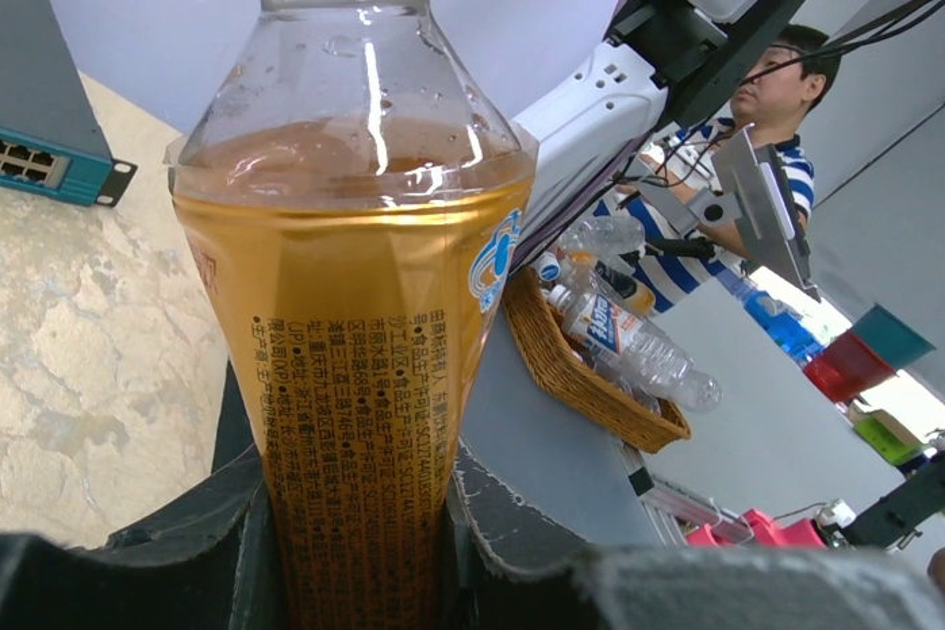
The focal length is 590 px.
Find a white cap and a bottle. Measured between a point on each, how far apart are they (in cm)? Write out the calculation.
White cap: at (837, 514), depth: about 85.7 cm
Bottle: at (626, 341), depth: about 76.0 cm
Offset across the image: about 43.9 cm
Depth offset = 85.7 - 76.0 = 9.7 cm
Total distance = sqrt(offset across the image^2 + depth offset^2) = sqrt(43.9^2 + 9.7^2) = 45.0 cm
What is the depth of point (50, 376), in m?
0.319
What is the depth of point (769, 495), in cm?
212.7
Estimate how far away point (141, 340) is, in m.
0.380
